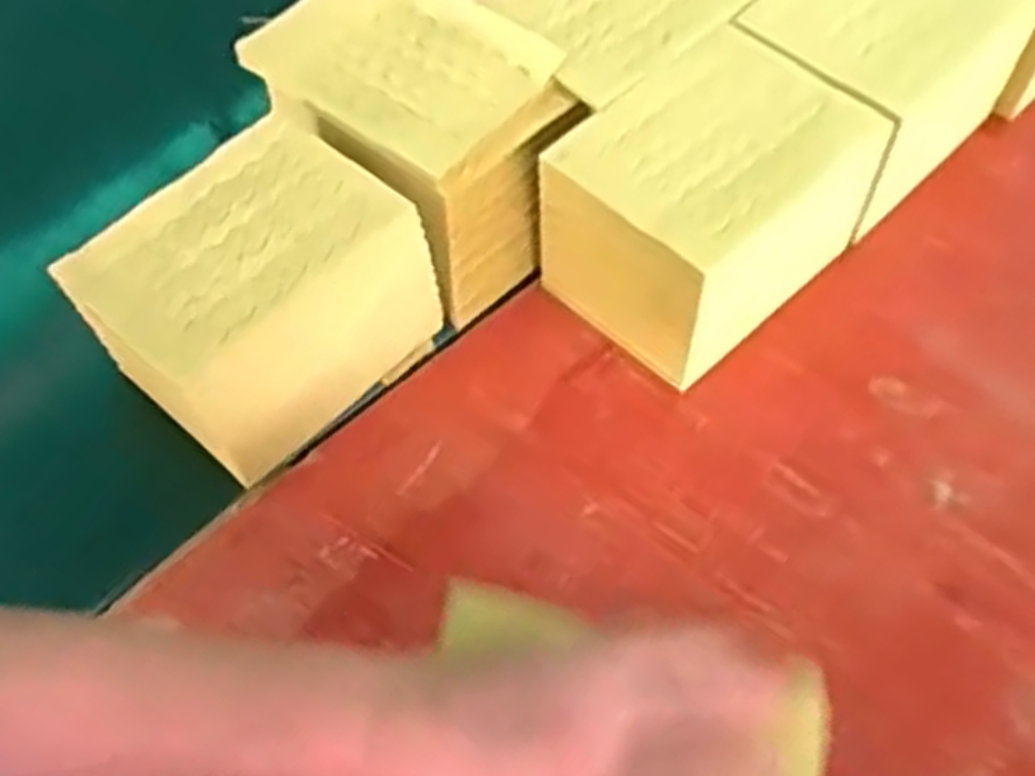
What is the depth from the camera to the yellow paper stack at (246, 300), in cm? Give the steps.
Opposite edges: (135, 385), (391, 187)
Physical size parallel to the image plane ≈ 18.3 cm
Apparent size = √((391 - 135)² + (385 - 187)²) = 324 px
Focal length ≈ 1100 px
Distance from the camera = focal length × physical size / apparent size = 1100 × 18.3 / 324 = 62.1 cm
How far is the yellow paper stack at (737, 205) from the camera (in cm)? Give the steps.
Opposite edges: (568, 308), (824, 81)
Physical size parallel to the image plane ≈ 20.2 cm
Apparent size = √((824 - 568)² + (308 - 81)²) = 342 px
Distance from the camera = focal length × physical size / apparent size = 1100 × 20.2 / 342 = 65.0 cm
